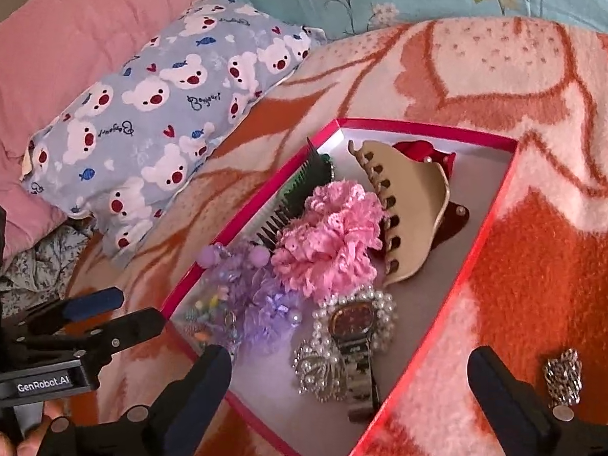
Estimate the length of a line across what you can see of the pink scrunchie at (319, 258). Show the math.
Real size: about 7.8 cm
Edge pixels: (304, 294), (368, 192)
Size in pixels = sqrt((368 - 304)^2 + (294 - 192)^2) = 120 px
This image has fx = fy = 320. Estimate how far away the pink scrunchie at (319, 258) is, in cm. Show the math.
Depth = focal length * real size / size in pixels = 320 * 7.8 / 120 = 20.8 cm
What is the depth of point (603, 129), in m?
0.230
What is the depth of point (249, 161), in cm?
40.8
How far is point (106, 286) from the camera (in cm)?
36.3
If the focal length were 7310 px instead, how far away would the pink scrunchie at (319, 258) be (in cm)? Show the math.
Depth = focal length * real size / size in pixels = 7310 * 7.8 / 120 = 475.1 cm
